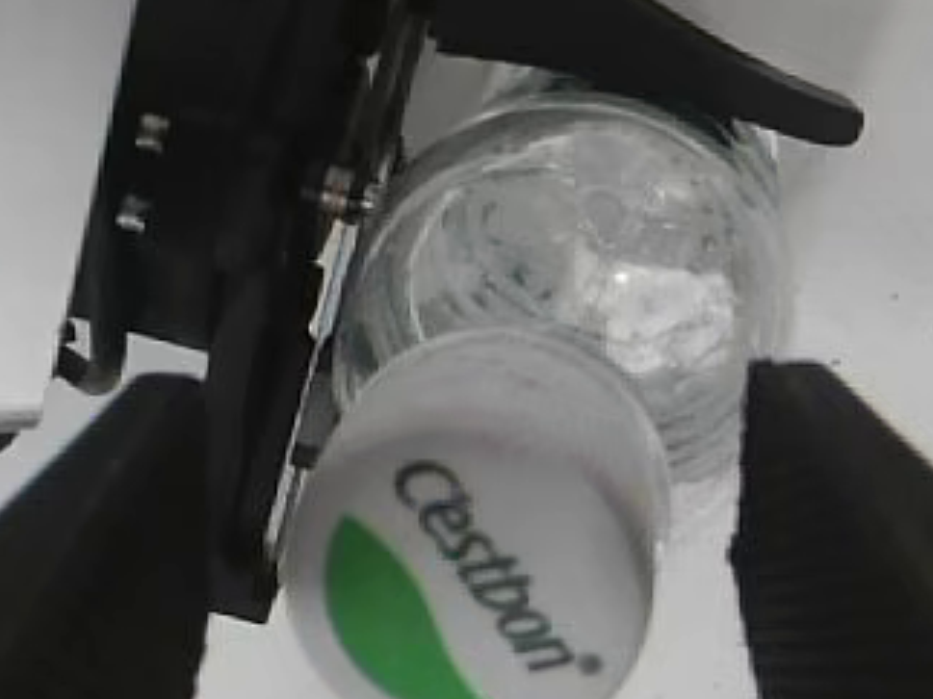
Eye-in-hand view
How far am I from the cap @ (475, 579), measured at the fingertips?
Roughly 40 mm
